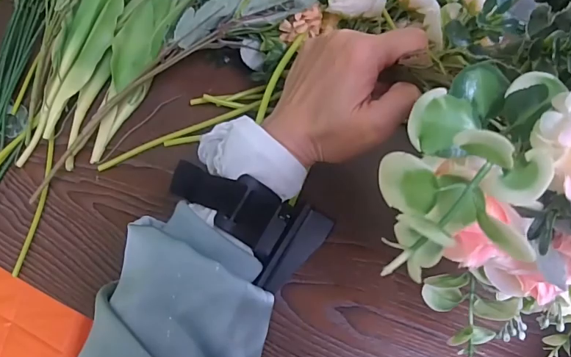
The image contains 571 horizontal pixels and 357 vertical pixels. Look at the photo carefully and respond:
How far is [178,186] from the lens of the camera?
0.271 metres

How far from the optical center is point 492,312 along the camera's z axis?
0.172 m

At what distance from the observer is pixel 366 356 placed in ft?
0.981

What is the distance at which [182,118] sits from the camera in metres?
0.377

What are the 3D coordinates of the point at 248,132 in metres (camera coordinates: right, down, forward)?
(-0.022, -0.028, 0.273)

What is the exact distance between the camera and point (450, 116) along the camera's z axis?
5.11 inches

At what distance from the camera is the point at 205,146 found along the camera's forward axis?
0.292m

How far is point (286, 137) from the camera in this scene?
0.267 m

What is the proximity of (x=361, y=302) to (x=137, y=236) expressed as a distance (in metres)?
0.164

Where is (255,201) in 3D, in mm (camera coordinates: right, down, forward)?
(-17, 13, 265)

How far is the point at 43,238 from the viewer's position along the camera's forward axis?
0.333 m

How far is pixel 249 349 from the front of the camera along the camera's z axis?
26.5 cm

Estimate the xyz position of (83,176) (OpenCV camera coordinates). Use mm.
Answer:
(-171, -8, 353)
